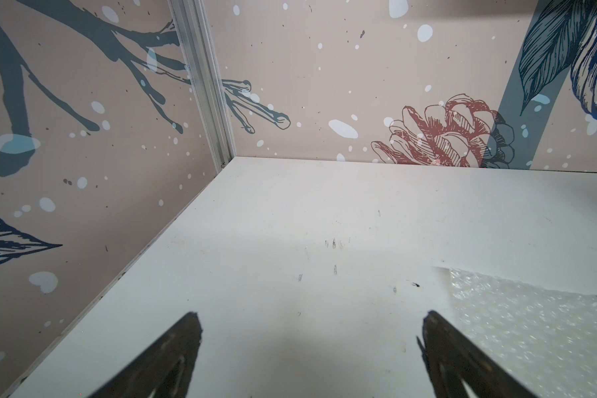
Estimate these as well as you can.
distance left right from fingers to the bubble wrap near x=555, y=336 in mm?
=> 206 mm right
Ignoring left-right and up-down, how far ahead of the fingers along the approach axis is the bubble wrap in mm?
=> approx. 54 mm
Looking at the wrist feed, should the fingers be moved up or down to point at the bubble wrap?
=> down
